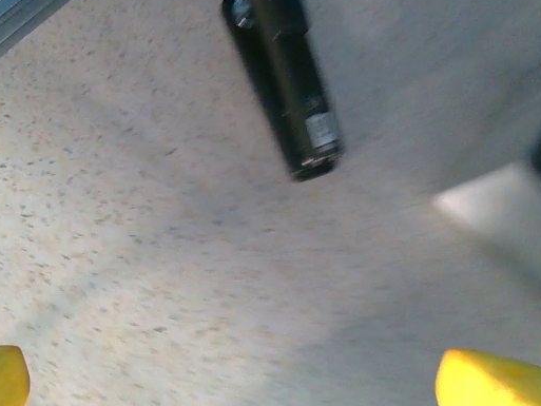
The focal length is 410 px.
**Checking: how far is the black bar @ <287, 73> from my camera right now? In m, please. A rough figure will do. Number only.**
0.26

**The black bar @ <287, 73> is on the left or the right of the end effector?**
right

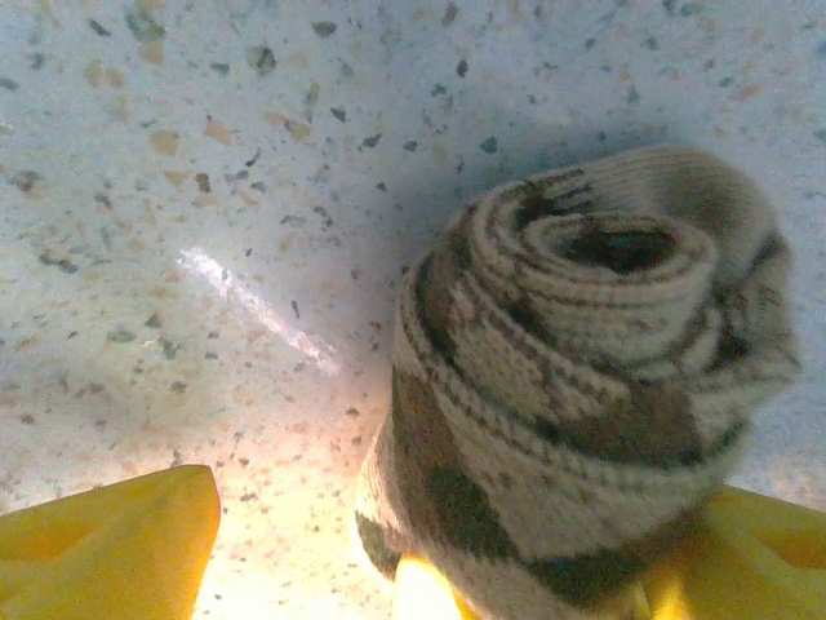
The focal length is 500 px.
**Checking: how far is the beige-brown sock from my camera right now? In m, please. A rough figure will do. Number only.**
0.06

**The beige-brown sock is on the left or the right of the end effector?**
right

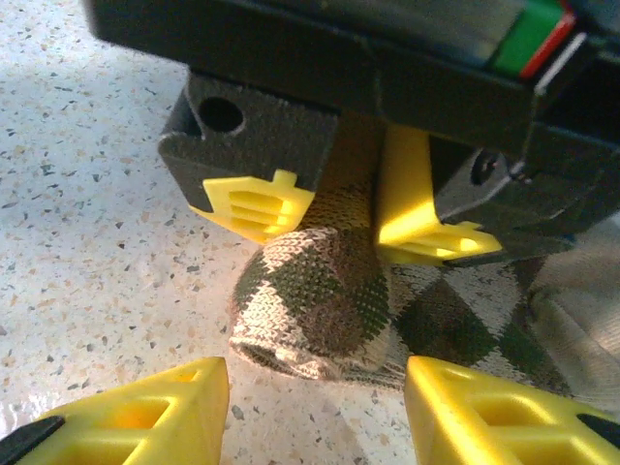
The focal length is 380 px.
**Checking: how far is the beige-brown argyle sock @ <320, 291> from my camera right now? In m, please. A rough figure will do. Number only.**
0.08

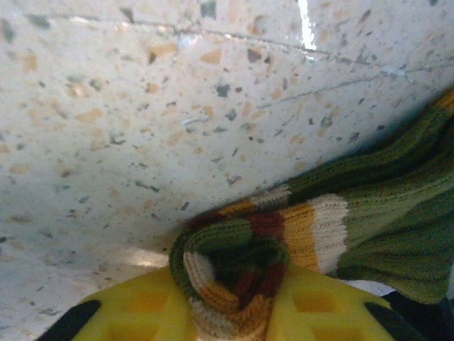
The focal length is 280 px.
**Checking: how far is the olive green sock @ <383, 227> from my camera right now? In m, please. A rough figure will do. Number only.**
0.09

